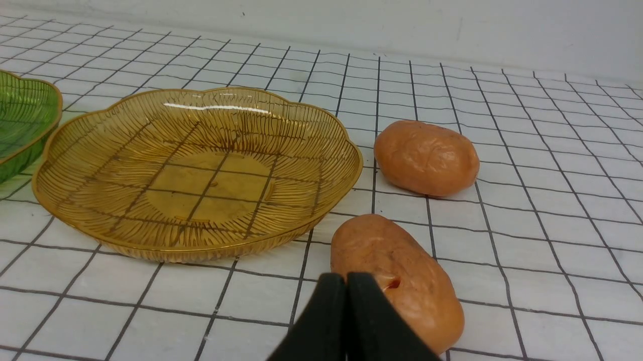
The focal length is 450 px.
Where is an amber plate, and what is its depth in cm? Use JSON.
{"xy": [195, 176], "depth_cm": 40.3}
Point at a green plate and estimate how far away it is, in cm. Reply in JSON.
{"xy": [30, 96], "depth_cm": 44.6}
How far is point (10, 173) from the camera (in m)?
0.361
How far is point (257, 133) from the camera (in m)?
0.456
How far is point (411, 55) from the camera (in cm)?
74.0
